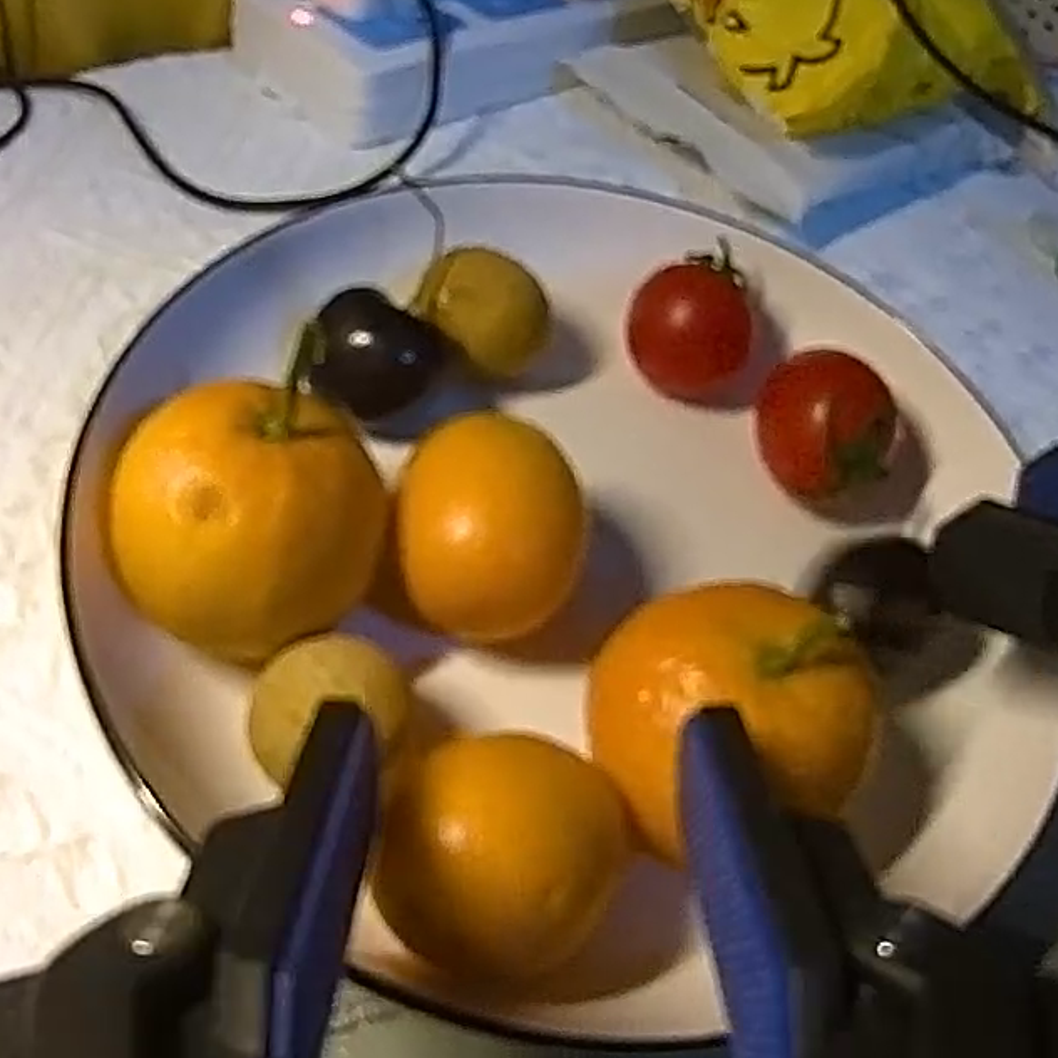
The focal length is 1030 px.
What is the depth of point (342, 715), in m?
0.116
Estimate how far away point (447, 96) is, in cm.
28.0
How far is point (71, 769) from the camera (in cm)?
14.9
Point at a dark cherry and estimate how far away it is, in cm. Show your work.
Location: (374, 355)
Edge pixels: (309, 320), (430, 392)
Apparent span = sqrt((430 - 309)^2 + (392 - 320)^2) = 141 px
Physical span: about 2.6 cm
Distance from the camera = focal length * physical span / apparent span = 1030 * 2.6 / 141 = 19.0 cm
